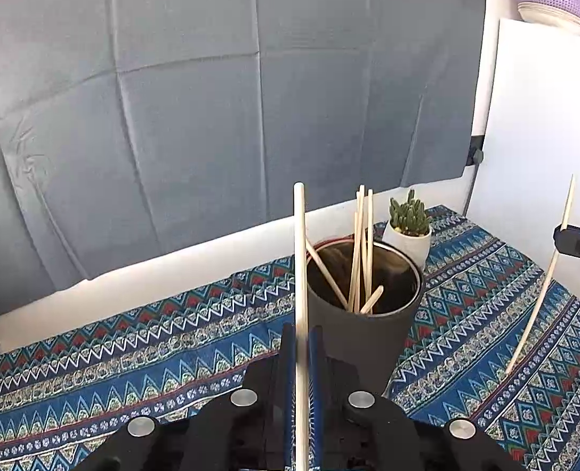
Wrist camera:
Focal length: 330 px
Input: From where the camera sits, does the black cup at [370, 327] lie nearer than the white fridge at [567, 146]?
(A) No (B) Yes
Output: B
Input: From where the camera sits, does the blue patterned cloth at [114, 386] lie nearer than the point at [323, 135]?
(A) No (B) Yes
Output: B
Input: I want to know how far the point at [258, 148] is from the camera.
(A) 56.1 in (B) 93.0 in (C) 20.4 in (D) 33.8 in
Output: C
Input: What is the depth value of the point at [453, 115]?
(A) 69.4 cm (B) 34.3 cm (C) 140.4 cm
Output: A
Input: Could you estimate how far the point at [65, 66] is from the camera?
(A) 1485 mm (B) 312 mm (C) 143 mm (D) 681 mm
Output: B
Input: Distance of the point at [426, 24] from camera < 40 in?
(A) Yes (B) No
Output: A
